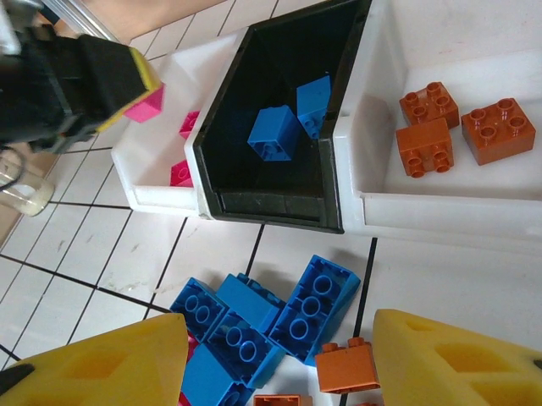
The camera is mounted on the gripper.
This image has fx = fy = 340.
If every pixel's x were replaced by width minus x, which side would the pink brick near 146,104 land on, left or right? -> right
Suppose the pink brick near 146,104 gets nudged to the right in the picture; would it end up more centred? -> yes
